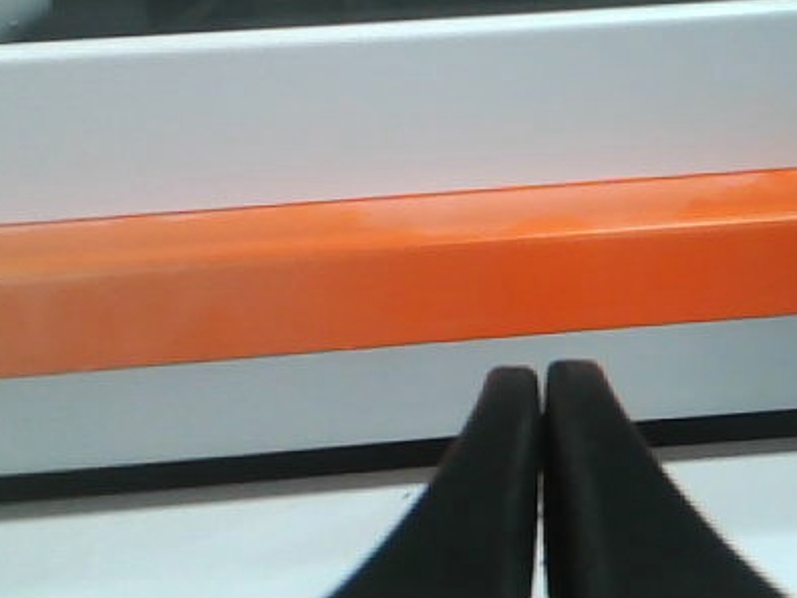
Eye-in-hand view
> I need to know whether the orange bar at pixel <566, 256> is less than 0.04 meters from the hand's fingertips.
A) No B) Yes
A) No
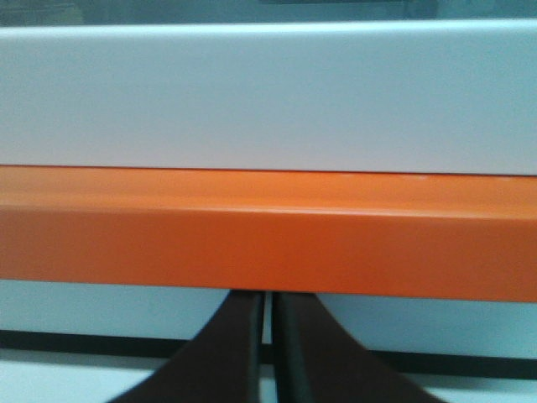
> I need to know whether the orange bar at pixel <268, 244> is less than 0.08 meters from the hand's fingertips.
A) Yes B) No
A) Yes
